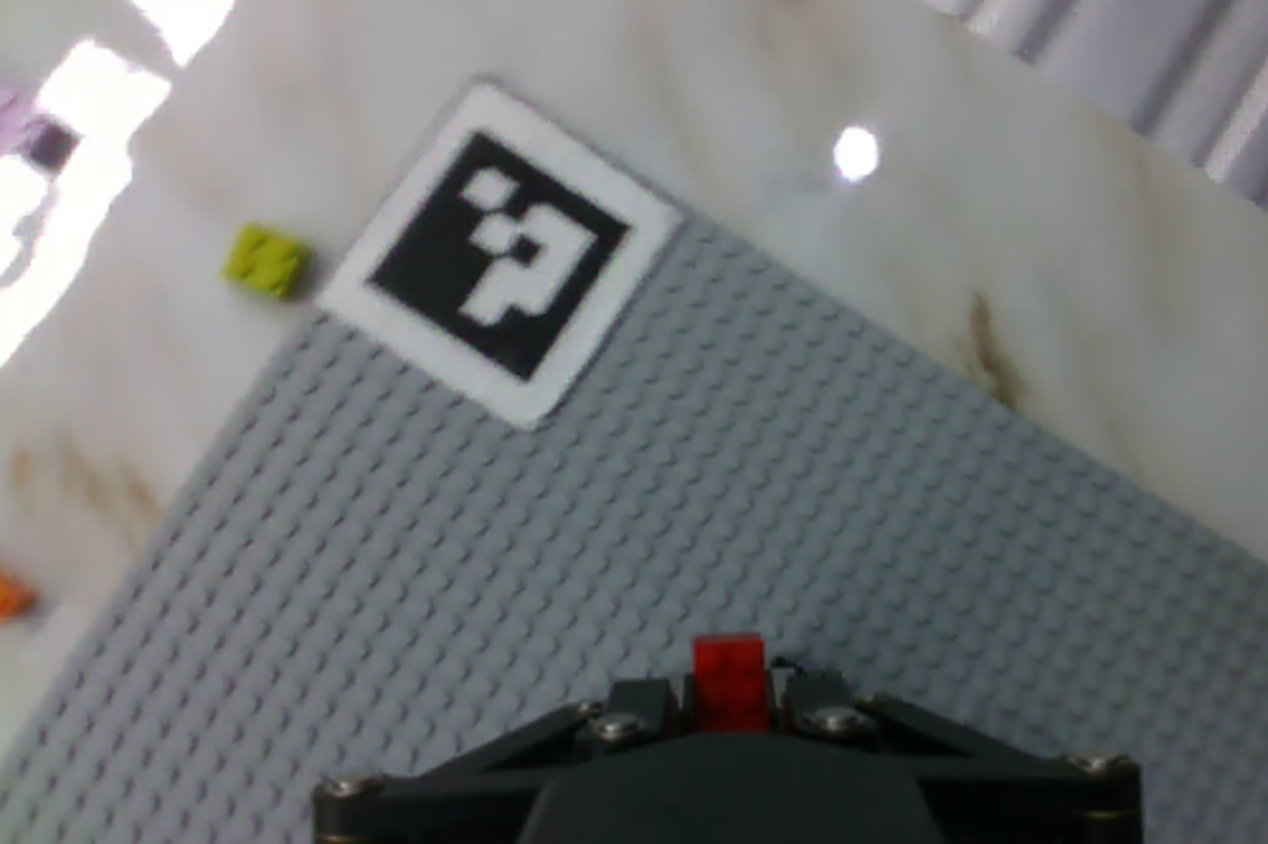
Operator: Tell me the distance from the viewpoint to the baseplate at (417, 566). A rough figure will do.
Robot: Maybe 29 cm.
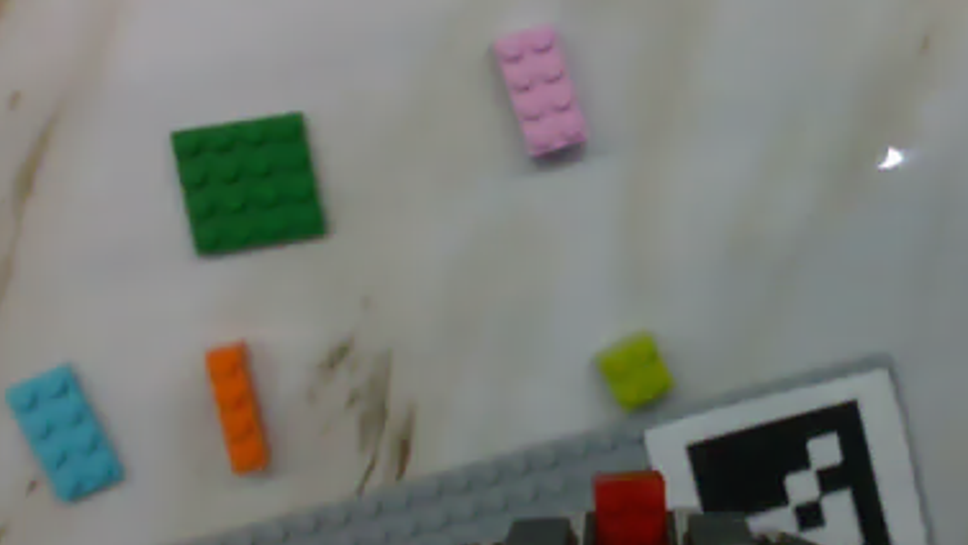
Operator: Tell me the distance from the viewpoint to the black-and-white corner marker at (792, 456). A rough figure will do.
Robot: Maybe 32 cm.
